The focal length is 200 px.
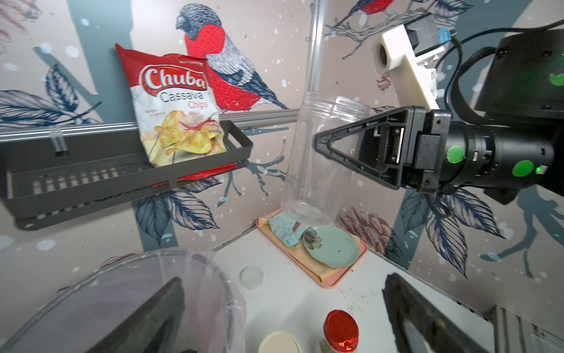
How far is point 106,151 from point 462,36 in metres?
0.86

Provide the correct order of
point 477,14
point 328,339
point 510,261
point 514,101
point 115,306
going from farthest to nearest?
point 510,261
point 477,14
point 328,339
point 115,306
point 514,101

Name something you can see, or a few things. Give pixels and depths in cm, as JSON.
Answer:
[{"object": "pink tray", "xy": [332, 278], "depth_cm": 61.3}, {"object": "pale green plate", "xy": [332, 247], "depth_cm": 71.7}, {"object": "jar", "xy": [317, 183], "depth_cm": 20.5}]

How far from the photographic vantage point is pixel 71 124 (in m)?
0.38

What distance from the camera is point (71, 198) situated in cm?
28.5

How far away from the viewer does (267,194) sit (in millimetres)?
861

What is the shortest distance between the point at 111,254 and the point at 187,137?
355 millimetres

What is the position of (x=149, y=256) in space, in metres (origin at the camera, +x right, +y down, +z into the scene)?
(-0.208, 0.125, 0.315)

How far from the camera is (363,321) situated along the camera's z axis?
51.4 centimetres

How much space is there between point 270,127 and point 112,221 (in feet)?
1.77

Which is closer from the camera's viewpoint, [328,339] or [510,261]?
[328,339]

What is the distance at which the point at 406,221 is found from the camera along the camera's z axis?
697 millimetres

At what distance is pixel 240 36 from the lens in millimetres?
570

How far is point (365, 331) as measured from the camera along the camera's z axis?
49.4 centimetres

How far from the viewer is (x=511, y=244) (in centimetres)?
52.9

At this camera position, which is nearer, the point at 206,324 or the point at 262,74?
the point at 206,324

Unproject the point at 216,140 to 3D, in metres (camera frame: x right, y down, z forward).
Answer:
(-0.148, -0.069, 0.455)

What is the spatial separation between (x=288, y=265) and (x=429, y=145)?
0.59 m
